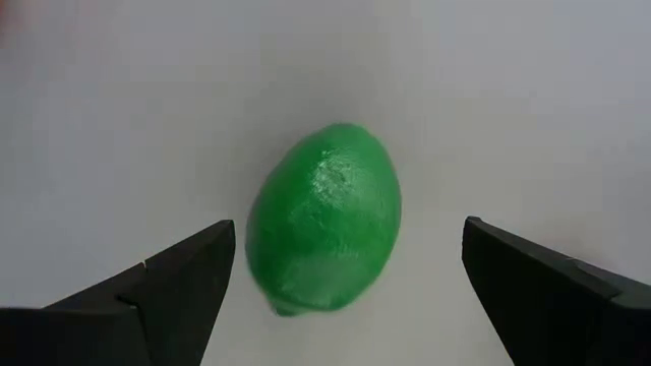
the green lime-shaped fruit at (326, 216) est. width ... 8cm
